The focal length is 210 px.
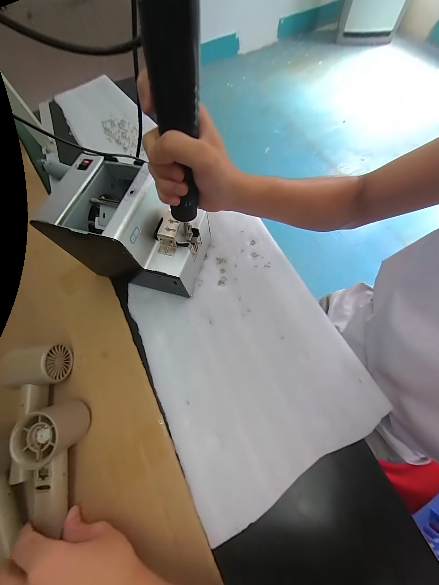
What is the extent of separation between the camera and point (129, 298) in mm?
355

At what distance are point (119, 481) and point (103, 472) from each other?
2.5 centimetres

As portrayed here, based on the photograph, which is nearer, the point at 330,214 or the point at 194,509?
the point at 194,509

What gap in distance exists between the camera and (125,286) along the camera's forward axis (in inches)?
14.36

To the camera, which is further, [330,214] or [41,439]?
[330,214]

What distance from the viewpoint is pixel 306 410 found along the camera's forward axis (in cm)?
27.5

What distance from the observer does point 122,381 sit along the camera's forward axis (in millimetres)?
305

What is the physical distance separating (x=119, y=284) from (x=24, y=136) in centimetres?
49.1

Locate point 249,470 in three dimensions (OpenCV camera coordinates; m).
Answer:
(0.036, 0.218, 0.254)

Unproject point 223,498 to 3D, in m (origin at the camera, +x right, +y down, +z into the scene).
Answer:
(0.005, 0.244, 0.245)

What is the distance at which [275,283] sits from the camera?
34.7 cm

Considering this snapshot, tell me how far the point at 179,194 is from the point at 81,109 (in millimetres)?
633

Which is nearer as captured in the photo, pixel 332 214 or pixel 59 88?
pixel 332 214

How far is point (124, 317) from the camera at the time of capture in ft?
1.131

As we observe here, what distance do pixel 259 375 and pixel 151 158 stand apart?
0.295 metres

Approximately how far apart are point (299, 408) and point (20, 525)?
348 mm

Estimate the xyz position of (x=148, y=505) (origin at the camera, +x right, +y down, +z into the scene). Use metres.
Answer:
(-0.083, 0.248, 0.242)

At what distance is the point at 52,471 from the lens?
0.236 metres

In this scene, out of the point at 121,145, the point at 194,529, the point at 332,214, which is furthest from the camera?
the point at 121,145

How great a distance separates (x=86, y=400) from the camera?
29.5cm

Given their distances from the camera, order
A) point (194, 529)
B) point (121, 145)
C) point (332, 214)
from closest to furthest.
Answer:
1. point (194, 529)
2. point (332, 214)
3. point (121, 145)

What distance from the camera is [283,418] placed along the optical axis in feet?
0.903

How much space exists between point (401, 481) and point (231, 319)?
677 mm
